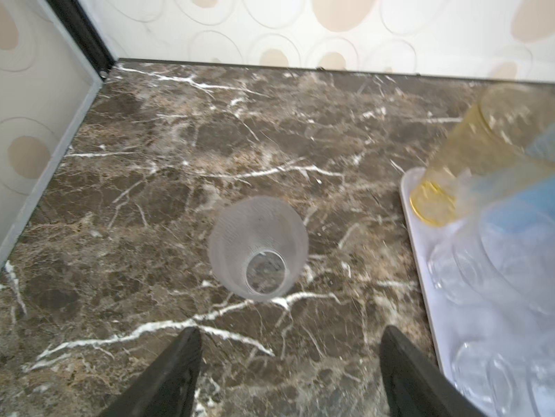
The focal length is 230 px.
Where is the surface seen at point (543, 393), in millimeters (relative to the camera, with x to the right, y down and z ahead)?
(256, 166, 211)

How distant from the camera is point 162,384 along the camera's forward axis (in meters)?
0.069

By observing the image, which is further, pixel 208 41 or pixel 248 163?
pixel 208 41

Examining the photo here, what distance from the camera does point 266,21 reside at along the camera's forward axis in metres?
0.398

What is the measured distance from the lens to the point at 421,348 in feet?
0.764

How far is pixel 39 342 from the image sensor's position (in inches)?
9.66

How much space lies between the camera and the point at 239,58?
1.487 ft

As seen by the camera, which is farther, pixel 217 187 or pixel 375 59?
pixel 375 59

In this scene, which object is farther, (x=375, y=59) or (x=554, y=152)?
(x=375, y=59)

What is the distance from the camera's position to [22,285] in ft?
0.883

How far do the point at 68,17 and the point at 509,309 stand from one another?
0.720 m

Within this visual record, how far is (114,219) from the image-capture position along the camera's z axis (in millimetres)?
301

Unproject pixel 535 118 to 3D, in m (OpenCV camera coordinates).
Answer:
(0.227, -0.074, 0.193)

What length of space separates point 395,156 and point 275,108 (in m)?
0.201

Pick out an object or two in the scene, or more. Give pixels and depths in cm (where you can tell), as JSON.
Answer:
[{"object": "marble", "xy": [175, 162], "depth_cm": 33.7}, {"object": "frosted glass", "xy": [258, 248]}]

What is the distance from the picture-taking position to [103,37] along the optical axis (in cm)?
43.9

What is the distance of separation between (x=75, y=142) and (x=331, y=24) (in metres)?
0.439

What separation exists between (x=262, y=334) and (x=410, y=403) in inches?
7.39
